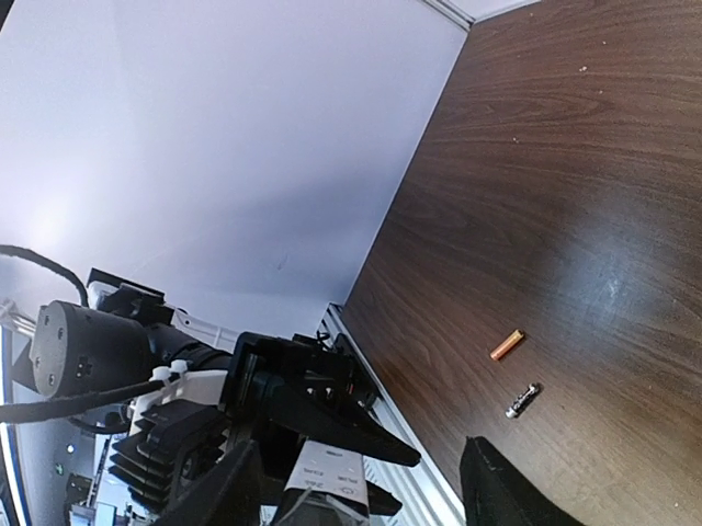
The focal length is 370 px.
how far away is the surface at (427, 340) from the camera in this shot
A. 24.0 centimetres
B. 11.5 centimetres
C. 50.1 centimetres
C
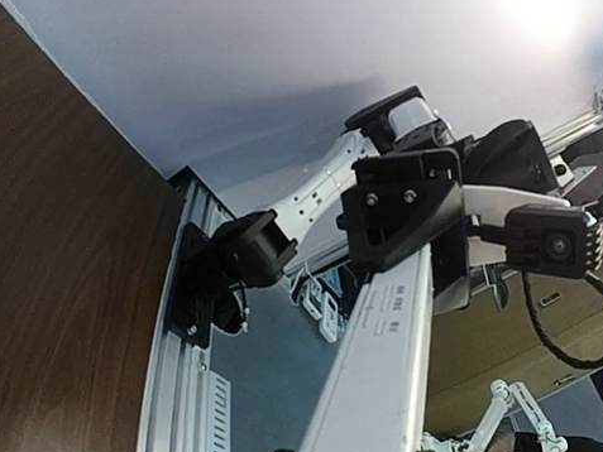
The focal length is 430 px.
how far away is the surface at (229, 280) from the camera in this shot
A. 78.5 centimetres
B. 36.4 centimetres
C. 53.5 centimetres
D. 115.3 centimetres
C
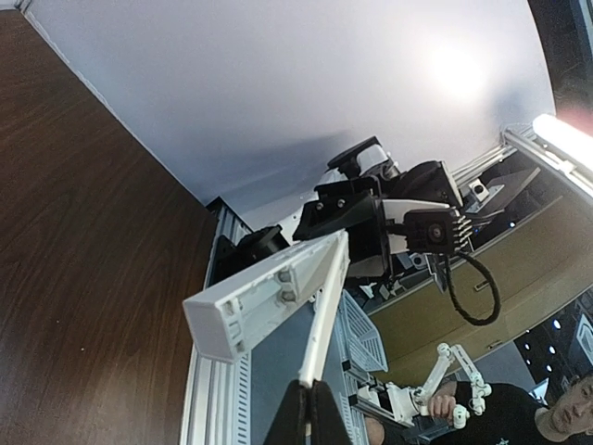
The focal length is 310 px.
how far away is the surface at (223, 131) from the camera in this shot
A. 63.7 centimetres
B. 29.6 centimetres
A
